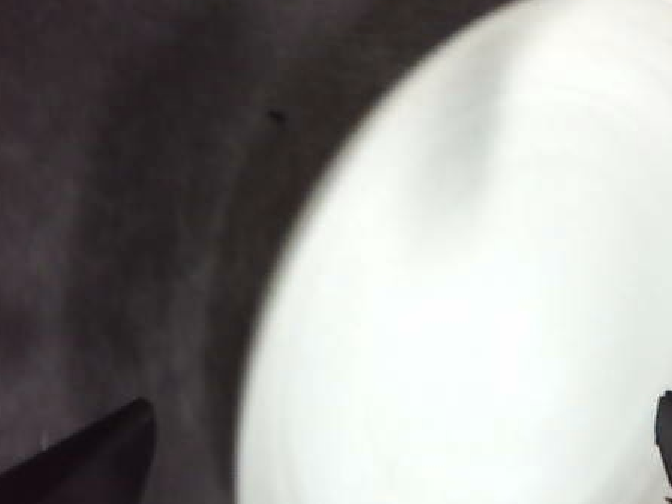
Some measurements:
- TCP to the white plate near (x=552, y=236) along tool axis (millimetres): 89
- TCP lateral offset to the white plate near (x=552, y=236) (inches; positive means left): -1.7
